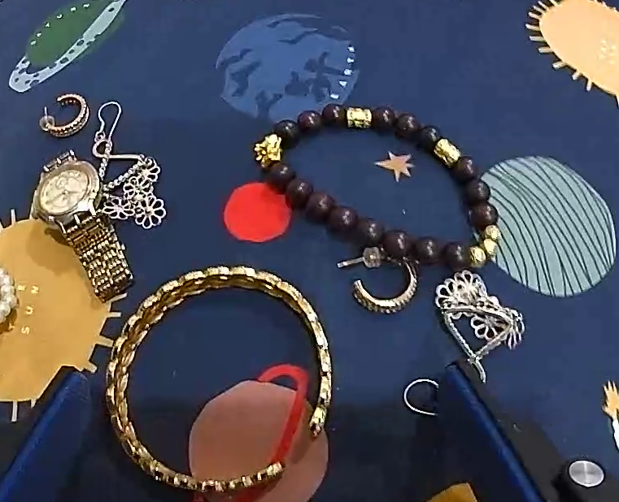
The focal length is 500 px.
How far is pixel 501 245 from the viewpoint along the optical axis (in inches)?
5.44

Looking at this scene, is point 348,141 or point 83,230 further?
point 348,141

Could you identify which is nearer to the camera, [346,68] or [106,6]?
[346,68]

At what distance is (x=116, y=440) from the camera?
117 millimetres

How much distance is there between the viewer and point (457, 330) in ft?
0.420

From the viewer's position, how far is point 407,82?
165 millimetres

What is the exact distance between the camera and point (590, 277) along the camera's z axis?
0.133 m

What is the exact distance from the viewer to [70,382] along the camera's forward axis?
99 mm

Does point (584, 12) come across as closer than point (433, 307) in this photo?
No

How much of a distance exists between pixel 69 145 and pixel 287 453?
0.409ft

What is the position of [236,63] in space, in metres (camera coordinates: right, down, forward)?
(-0.026, -0.068, 0.172)

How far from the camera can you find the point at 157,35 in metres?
0.181

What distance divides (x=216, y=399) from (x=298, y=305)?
32 mm

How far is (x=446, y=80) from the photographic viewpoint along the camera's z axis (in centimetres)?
16.5

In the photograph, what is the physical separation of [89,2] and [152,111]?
0.287ft

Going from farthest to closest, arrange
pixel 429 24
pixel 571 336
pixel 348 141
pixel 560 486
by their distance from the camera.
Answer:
1. pixel 429 24
2. pixel 348 141
3. pixel 571 336
4. pixel 560 486

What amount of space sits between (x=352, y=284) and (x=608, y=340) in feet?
0.252

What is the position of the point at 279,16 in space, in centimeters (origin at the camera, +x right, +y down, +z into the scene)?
(-1.0, -9.2, 18.2)

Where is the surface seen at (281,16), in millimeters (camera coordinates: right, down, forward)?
(-10, -91, 182)

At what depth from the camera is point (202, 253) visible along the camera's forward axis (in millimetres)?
140

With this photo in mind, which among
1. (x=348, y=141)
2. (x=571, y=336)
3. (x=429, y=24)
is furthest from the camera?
(x=429, y=24)

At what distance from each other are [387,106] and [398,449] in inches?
4.18

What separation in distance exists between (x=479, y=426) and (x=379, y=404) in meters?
0.033
